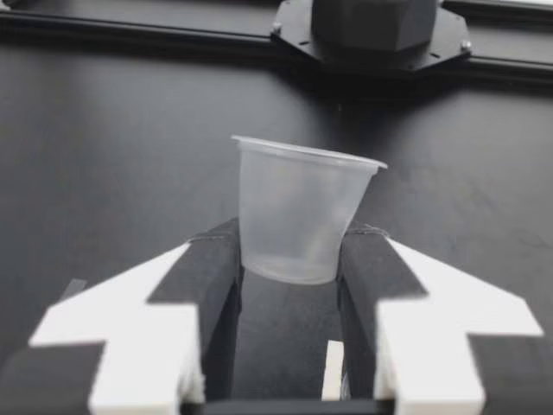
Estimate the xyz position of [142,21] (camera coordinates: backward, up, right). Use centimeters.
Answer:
(-62.4, 20.8, -17.2)

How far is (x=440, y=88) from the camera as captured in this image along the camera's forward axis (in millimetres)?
518

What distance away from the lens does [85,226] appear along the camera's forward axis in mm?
359

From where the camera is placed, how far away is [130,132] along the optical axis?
0.446m

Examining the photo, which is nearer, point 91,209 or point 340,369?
point 340,369

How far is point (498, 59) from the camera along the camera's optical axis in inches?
21.89

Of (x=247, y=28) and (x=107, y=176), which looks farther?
(x=247, y=28)

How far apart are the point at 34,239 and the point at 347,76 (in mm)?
316

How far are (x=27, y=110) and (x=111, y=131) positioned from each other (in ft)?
0.283

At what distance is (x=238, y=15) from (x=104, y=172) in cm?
31.9

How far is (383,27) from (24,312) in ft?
1.302

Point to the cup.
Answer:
(298,212)

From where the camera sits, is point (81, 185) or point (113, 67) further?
point (113, 67)

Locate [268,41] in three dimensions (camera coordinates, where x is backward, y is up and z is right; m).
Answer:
(-0.578, 0.171, -0.027)

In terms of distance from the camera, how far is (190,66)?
540 mm

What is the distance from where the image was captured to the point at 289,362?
0.935 feet

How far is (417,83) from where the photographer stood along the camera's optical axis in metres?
0.524

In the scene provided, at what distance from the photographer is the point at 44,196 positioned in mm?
382
